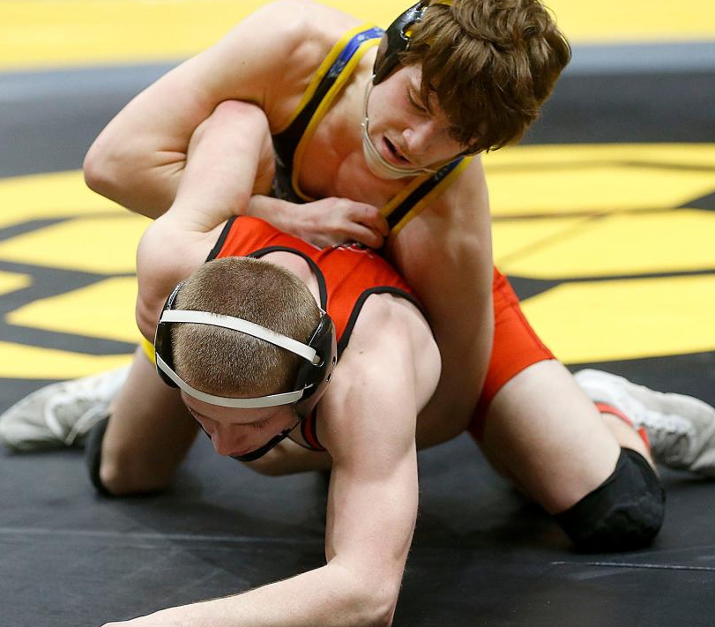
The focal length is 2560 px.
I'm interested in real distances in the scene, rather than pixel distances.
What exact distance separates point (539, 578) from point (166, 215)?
3.44 feet

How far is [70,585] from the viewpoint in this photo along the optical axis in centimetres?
502

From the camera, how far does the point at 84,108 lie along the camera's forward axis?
1513 cm

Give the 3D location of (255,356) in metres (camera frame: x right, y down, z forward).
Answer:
(-0.17, 0.07, 4.18)

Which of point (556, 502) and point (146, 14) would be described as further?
point (146, 14)

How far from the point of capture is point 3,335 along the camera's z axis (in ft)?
27.3

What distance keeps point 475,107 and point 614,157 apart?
7.83 m

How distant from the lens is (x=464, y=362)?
18.7 feet

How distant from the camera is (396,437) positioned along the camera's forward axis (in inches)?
177

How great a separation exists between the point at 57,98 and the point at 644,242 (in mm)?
6634

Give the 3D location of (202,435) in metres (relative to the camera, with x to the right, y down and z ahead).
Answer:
(-0.43, 0.34, 7.09)

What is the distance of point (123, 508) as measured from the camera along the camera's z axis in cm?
601

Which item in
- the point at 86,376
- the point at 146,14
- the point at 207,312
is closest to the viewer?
the point at 207,312

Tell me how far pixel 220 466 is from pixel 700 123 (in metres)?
7.38

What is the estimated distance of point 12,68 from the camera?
1742cm

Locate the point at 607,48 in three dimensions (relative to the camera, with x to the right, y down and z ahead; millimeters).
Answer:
(1730, -1834, 17778)

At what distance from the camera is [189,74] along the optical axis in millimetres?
5601

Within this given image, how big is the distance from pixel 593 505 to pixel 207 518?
37.3 inches

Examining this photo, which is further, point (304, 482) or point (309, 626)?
point (304, 482)

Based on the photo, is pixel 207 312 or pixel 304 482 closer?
pixel 207 312

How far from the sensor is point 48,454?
6.74 metres

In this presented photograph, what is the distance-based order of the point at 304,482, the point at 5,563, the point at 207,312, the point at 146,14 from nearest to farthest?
the point at 207,312, the point at 5,563, the point at 304,482, the point at 146,14

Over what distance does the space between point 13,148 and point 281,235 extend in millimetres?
8466
